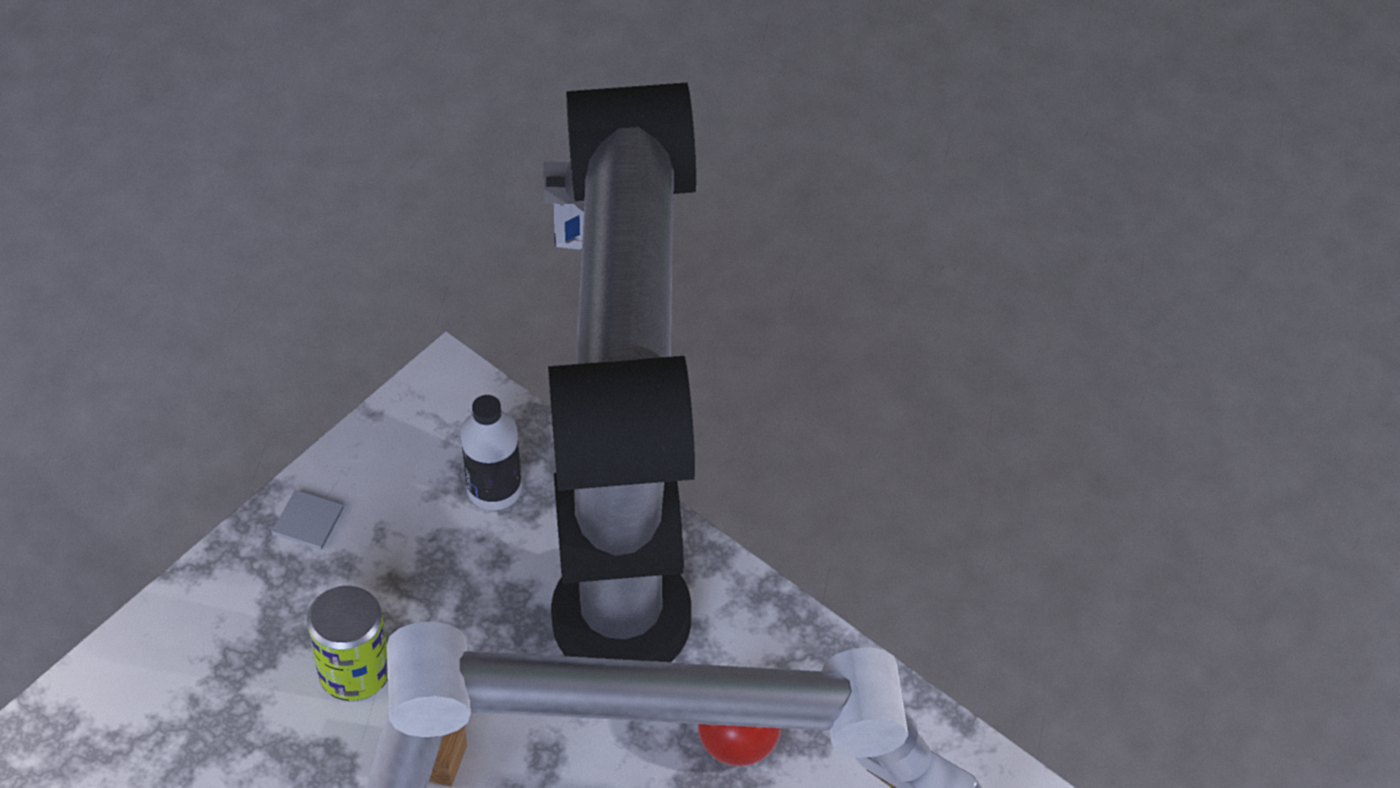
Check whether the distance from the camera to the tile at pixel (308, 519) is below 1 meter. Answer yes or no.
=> No.
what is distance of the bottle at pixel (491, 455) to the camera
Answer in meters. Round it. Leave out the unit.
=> 3.0
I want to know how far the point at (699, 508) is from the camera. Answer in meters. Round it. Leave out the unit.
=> 3.9
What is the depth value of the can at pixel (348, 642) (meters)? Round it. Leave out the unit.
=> 2.8
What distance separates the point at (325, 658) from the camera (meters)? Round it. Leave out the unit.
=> 2.8
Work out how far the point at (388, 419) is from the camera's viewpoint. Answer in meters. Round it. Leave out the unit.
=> 3.1
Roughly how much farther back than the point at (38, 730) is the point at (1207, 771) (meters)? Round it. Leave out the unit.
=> 0.8
